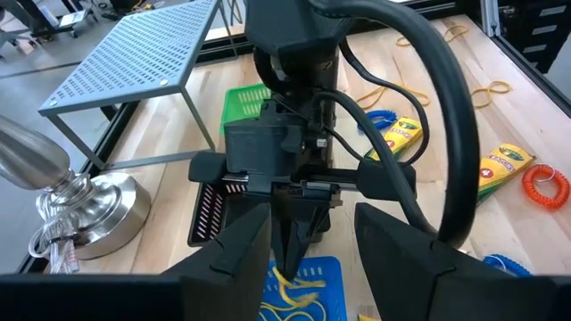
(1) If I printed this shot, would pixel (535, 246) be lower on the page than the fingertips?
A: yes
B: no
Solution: A
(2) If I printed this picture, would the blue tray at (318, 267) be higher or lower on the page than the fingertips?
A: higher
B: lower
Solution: B
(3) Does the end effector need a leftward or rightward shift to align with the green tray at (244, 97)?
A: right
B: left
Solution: B
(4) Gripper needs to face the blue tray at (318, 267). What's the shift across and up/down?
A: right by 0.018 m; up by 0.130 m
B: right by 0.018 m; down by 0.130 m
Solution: B
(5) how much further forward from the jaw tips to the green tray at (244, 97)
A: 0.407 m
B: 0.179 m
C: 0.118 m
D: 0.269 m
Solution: A
